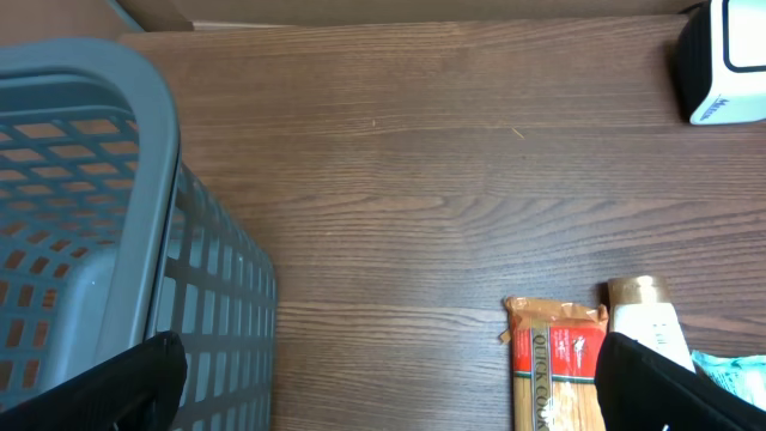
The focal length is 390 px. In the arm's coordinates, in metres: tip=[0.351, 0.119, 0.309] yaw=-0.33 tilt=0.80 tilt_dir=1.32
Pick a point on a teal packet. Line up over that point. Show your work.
Teal packet: pixel (735, 372)
Going straight down, the gripper lands at: (409, 356)
Error right in the image ≈ 0.282 m
Error up in the image ≈ -0.012 m
Image right, in the arm's axes = (cos(yaw), sin(yaw)) = (cos(-0.33), sin(-0.33)) = (0.946, -0.324)
Image up, in the arm's axes = (-sin(yaw), cos(yaw)) = (0.324, 0.946)
Move = error right × image right + error up × image up = 0.282 × (0.946, -0.324) + (-0.012) × (0.324, 0.946) = (0.263, -0.103) m
New position = tip + move = (0.351, 0.119) + (0.263, -0.103) = (0.614, 0.016) m
Length of the move = √(0.263² + (-0.103)²) = 0.282 m
Already lined up (within 0.02 m)? 0.282 ≥ 0.02, so no
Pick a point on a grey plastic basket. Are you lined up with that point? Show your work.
Grey plastic basket: pixel (132, 262)
Going straight down, the gripper lands at: (409, 356)
Error right in the image ≈ -0.100 m
Error up in the image ≈ 0.032 m
Image right, in the arm's axes = (cos(yaw), sin(yaw)) = (cos(-0.33), sin(-0.33)) = (0.946, -0.324)
Image up, in the arm's axes = (-sin(yaw), cos(yaw)) = (0.324, 0.946)
Move = error right × image right + error up × image up = -0.100 × (0.946, -0.324) + 0.032 × (0.324, 0.946) = (-0.084, 0.063) m
New position = tip + move = (0.351, 0.119) + (-0.084, 0.063) = (0.267, 0.182) m
Length of the move = √((-0.084)² + 0.063²) = 0.105 m
Lined up (within 0.02 m)? 0.105 ≥ 0.02, so no
